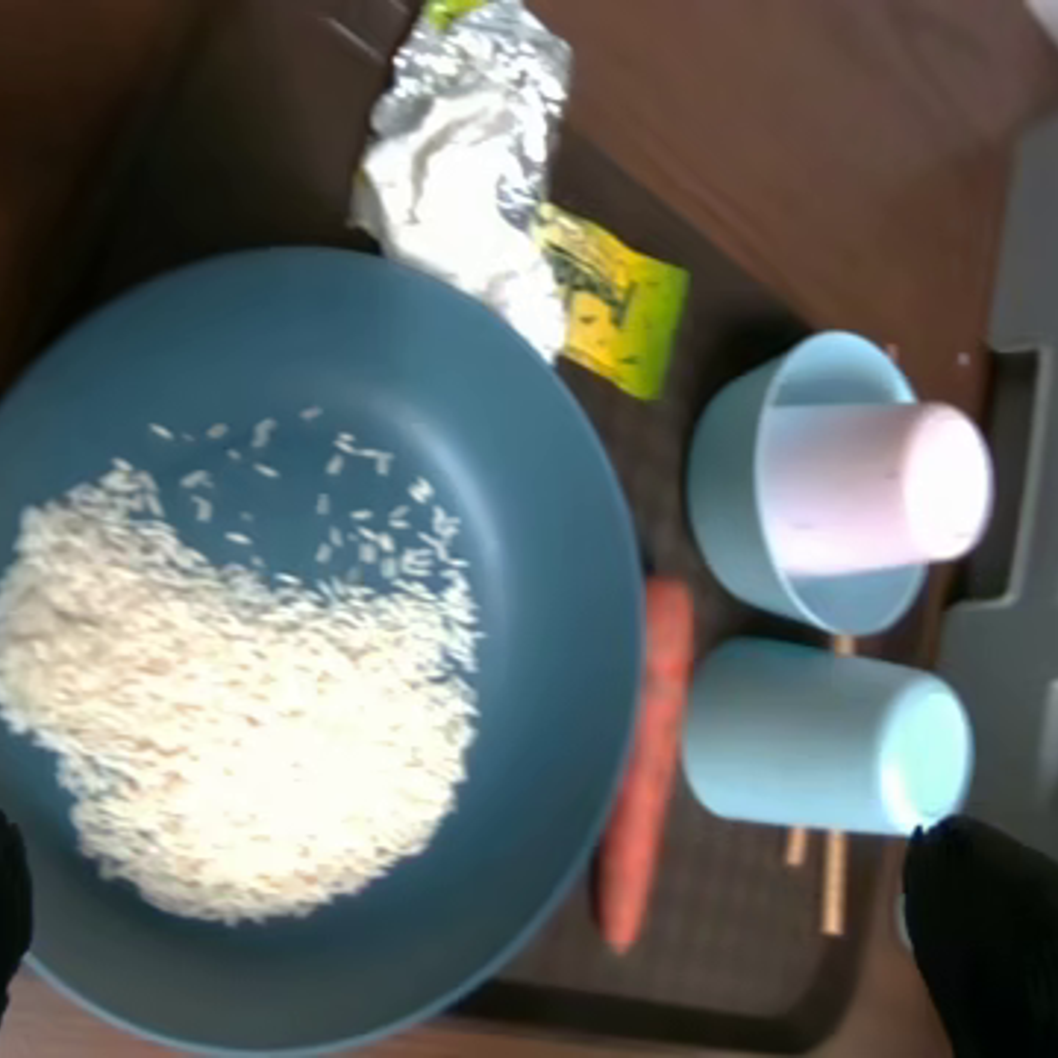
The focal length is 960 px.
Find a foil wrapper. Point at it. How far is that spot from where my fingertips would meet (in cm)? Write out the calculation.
Where the fingertips would meet: pixel (455, 869), depth ≈ 9.5 cm
Foil wrapper: pixel (468, 113), depth ≈ 28.0 cm
Forward = object depth - fingertip depth = 28.0 - 9.5 = 18.5 cm
Right of the fingertips ≈ 0.2 cm
Down from the fingertips ≈ -15.7 cm
Total distance = √(forward² + right² + down²) = √(18.5² + 0.2² + (-15.7)²) = 24.3 cm
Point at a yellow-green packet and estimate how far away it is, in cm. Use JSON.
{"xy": [624, 289], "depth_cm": 34.6}
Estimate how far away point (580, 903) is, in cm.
34.0
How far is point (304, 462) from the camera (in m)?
0.28
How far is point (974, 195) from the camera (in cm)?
53.9
